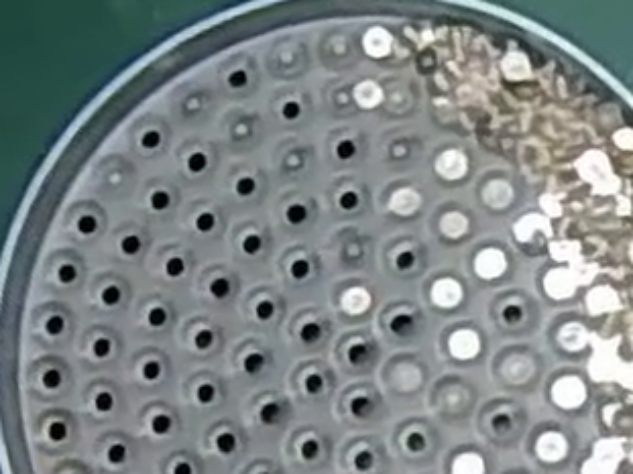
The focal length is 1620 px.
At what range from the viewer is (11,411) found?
0.26 metres

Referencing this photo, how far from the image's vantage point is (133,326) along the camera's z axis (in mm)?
268

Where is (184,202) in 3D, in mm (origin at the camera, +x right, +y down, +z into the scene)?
(-22, -6, 270)

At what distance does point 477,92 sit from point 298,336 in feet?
0.16

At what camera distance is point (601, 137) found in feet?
0.84

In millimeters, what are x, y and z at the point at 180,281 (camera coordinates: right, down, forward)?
(-22, 7, 267)

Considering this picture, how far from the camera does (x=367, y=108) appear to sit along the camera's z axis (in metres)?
0.27

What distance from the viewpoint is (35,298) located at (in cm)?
26.9

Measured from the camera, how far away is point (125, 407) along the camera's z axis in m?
0.26

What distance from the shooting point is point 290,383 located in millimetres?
261

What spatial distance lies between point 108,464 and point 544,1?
10.7 centimetres

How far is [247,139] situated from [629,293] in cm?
6.8

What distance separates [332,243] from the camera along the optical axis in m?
0.27

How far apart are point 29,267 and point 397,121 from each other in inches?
2.54

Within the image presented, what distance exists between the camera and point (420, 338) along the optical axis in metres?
0.26

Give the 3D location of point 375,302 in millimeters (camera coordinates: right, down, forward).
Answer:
(10, 11, 261)
